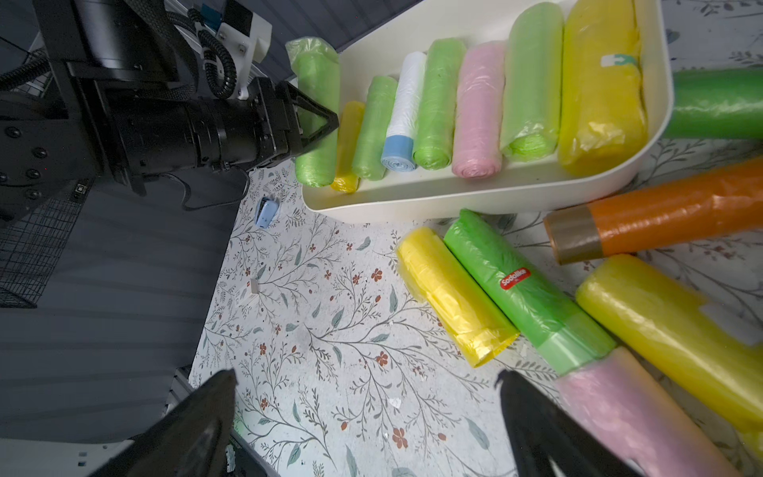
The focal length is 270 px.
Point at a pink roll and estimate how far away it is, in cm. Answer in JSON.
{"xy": [478, 158], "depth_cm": 26.9}
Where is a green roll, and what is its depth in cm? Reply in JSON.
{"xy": [433, 144], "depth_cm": 30.2}
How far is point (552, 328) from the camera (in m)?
0.20
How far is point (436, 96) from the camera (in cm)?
31.2
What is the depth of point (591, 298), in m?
0.20
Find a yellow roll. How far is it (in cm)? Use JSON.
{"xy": [481, 330], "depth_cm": 22.3}
